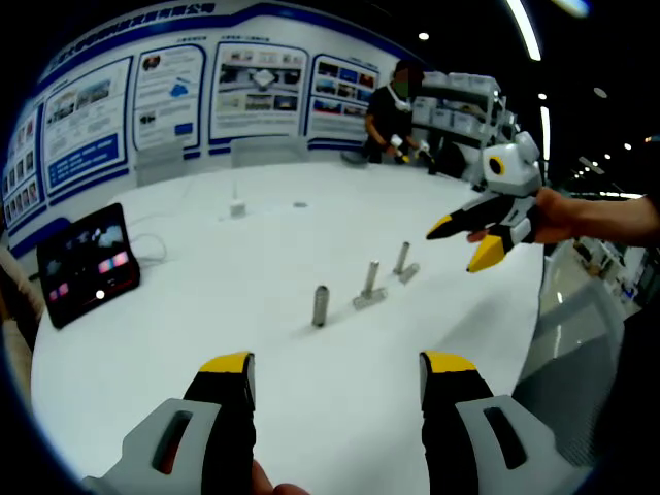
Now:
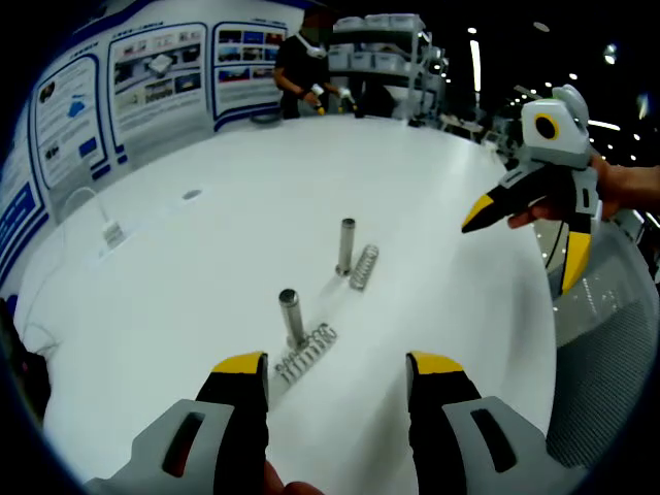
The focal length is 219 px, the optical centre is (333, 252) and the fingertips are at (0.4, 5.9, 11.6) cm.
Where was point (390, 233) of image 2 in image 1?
[433, 259]
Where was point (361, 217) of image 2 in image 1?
[415, 243]
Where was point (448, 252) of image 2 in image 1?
[472, 279]
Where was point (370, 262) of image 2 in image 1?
[412, 273]
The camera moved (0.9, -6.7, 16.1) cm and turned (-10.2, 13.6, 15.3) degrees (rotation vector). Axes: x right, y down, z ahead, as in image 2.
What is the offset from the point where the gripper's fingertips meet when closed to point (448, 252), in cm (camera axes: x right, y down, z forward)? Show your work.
Same point in image 1: (472, 279)
Lens distortion: too large to triangulate
Estimated depth ≈ 24.3 cm
Right of the camera ≈ 14.1 cm
Down from the camera ≈ -0.1 cm
From the fingertips = (right, down, depth) - fingertips = (14.1, -0.1, 24.3) - (0.4, 5.9, 11.6) = (13.7, -6.0, 12.7) cm
Is that point where the fingertips would close? no
